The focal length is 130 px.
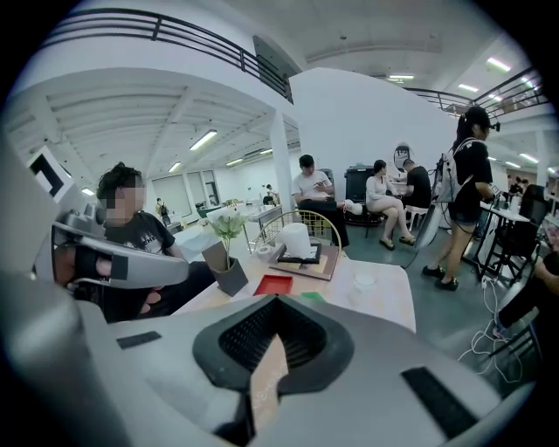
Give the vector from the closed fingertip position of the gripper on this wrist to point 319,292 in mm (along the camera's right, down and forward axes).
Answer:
(119, 133, 241)

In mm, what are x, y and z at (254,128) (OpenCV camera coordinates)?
(-645, -2490, 2835)

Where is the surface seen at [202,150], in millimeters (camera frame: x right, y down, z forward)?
(-2577, -2540, 3617)

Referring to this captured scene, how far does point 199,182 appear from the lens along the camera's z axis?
4.563 metres

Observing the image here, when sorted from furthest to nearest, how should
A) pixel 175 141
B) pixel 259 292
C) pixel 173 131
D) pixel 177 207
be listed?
pixel 177 207 → pixel 175 141 → pixel 173 131 → pixel 259 292

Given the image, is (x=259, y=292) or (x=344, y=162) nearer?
(x=259, y=292)

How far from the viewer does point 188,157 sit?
144.47 inches

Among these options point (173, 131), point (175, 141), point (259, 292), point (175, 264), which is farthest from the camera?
point (175, 141)

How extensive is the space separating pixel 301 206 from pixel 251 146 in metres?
4.304

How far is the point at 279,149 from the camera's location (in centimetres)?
230.8

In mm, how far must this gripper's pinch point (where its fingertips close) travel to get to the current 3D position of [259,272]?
396

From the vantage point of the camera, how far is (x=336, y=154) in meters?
2.485

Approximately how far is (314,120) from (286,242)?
130.15 inches

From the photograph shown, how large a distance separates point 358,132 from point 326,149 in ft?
2.574

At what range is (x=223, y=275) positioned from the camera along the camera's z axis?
1.186 feet

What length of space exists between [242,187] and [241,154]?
134.2cm

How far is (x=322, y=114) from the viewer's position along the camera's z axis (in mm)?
2329

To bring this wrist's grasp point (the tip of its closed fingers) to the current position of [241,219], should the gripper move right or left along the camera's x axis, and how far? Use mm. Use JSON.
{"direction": "left", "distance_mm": 129}

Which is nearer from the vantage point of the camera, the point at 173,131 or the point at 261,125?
the point at 173,131

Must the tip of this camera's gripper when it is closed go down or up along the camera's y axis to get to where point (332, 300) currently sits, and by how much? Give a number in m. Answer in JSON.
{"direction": "down", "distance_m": 0.142}

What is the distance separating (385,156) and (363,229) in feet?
5.230

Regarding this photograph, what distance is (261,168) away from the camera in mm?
5021

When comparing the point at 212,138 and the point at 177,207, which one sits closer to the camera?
the point at 212,138

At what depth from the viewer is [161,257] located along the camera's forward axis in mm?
92

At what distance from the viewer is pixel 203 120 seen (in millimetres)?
1987

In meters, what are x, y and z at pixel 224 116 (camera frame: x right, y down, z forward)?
(-1.159, -2.328, 2.159)

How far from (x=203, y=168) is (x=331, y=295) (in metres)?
5.740
